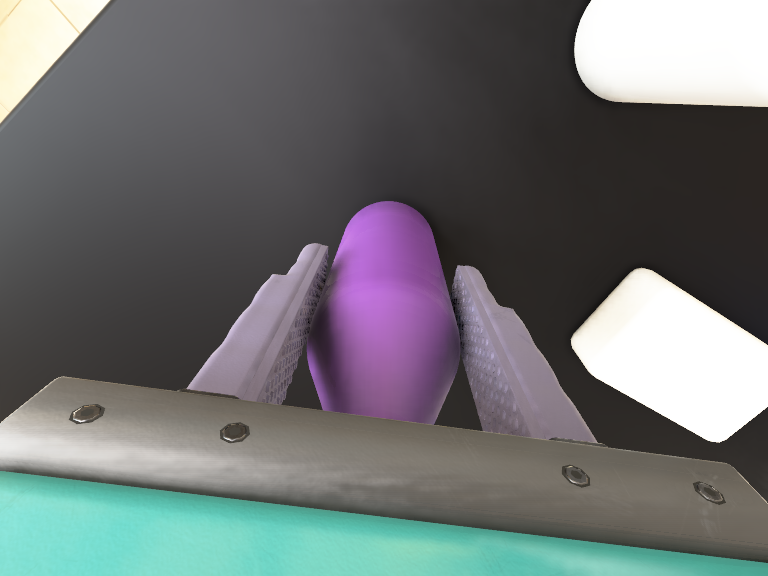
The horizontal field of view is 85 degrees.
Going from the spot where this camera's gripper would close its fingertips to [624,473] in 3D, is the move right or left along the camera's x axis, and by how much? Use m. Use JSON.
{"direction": "right", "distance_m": 0.040}

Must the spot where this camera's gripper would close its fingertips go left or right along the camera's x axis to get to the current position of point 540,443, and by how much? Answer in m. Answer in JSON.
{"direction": "right", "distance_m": 0.026}

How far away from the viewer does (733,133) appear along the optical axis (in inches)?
10.50

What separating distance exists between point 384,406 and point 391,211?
15.5cm

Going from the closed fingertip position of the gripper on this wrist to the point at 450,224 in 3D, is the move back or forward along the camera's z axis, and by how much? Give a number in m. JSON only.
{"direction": "forward", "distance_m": 0.089}

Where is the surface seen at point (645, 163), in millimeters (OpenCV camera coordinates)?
(173, -82, 276)

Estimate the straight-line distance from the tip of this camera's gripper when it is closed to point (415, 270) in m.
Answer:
0.034

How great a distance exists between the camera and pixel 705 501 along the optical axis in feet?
0.234

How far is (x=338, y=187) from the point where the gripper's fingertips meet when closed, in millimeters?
109

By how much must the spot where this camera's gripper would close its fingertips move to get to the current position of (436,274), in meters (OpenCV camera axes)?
(0.021, -0.001, -0.017)

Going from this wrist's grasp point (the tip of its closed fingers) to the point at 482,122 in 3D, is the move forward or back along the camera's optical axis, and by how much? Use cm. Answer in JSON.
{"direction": "forward", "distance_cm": 6.1}

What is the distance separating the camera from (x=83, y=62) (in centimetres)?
26.2

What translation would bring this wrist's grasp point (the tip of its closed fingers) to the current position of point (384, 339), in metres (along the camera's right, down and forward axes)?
(-0.003, 0.022, -0.069)

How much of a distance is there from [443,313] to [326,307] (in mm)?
45

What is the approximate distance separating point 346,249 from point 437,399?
0.329 feet

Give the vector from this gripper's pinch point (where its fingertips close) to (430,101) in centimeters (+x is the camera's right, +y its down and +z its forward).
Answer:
(2.7, -11.3, 5.6)

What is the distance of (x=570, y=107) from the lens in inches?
10.37

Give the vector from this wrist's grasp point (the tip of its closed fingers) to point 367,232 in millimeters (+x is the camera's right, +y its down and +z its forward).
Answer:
(-12, -24, 13)

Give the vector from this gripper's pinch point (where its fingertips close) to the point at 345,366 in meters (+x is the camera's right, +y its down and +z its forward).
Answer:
(-0.015, 0.031, -0.073)

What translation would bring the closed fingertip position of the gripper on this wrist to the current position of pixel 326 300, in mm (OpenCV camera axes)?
(-26, 10, -43)
